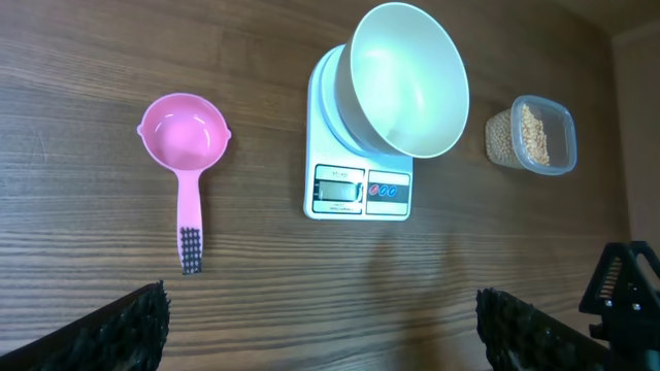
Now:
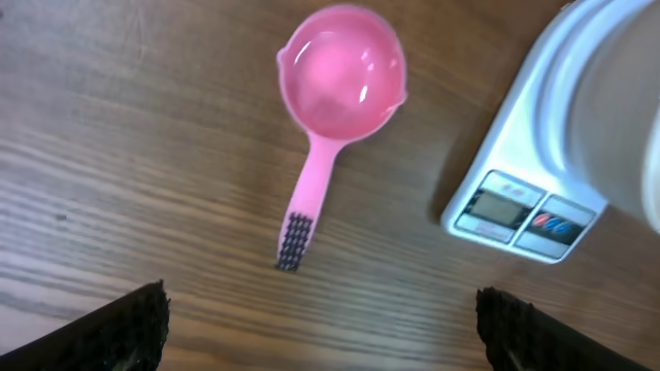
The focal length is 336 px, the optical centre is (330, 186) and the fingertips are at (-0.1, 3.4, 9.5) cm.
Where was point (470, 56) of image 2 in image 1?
[272, 104]
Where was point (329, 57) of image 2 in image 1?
[177, 129]
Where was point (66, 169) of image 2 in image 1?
out of view
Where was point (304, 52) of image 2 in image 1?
[159, 129]
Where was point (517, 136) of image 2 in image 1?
[323, 139]
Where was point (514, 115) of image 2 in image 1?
[314, 128]
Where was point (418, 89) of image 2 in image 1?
[246, 132]
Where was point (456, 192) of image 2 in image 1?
[305, 188]
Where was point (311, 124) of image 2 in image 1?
[177, 166]
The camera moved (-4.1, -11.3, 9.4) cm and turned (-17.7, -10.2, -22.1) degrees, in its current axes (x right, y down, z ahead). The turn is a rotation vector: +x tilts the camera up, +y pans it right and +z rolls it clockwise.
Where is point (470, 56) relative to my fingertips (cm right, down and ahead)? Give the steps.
In image 1: (272, 104)
Lens distortion: small
Without the rotation = (272, 104) rotated by (17.7, 10.2, 22.1) degrees = (389, -23)
Disparity in x = 389 - 470 = -81 px
Pixels from centre = 389 - 330 = 59 px
Depth = (focal length · move right - pixels from centre · move ahead) / disparity = (336 · (-4.1) - 59 · 9.4) / (-81) = (-1377.6 - 554.6) / (-81) = -1932.2 / (-81) = 23.9 cm
Right of the camera ≈ 10.1 cm
Down from the camera ≈ -9.4 cm
Offset = (right, down, depth) - fingertips = (10.1, -9.4, 23.9) - (-0.1, 3.4, 9.5) = (10.2, -12.8, 14.4) cm
Is that point where the fingertips would close? no
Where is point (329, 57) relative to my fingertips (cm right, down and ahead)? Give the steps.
In image 1: (177, 129)
Lens distortion: small
Without the rotation = (177, 129) rotated by (17.7, 10.2, 22.1) degrees = (284, -27)
Disparity in y = -27 - 57 = -84 px
Pixels from centre = -27 - 186 = -213 px
Depth = (focal length · move down - pixels from centre · move ahead) / disparity = (336 · (-11.3) - (-213) · 9.4) / (-84) = (-3796.8 - (-2002.2)) / (-84) = -1794.6 / (-84) = 21.4 cm
Right of the camera = (x - centre x) · depth / focal length = (329 - 330) · 21.4 / 336 = -0.1 cm
Down from the camera = (y - centre y) · depth / focal length = (57 - 186) · 21.4 / 336 = -8.2 cm
Offset = (right, down, depth) - fingertips = (-0.1, -8.2, 21.4) - (-0.1, 3.4, 9.5) = (0.0, -11.6, 11.9) cm
Is that point where the fingertips would close? no
